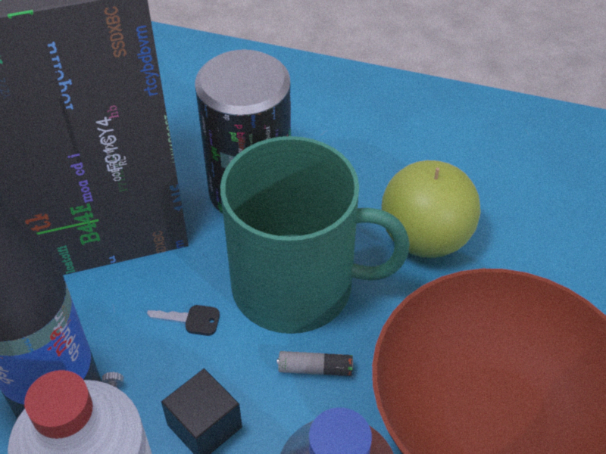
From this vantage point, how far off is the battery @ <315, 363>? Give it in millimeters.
approx. 583 millimeters
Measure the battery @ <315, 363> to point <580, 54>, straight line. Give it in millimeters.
approx. 1537 millimeters
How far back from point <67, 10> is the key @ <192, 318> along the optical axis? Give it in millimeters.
approx. 142 millimeters
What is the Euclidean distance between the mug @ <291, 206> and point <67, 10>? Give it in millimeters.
approx. 227 millimeters
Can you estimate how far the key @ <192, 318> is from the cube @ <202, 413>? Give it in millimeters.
approx. 96 millimeters
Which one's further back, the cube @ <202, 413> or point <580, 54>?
point <580, 54>
